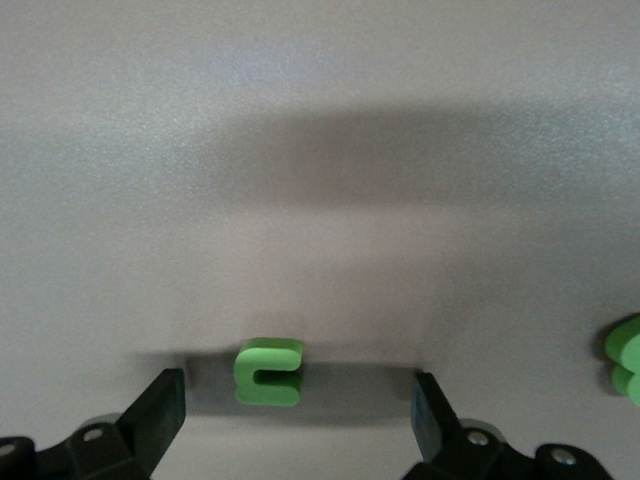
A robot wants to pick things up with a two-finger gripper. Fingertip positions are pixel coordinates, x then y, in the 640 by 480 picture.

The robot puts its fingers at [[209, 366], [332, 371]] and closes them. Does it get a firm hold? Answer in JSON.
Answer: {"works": true}

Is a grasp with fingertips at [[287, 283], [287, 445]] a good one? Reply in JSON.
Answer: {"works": true}

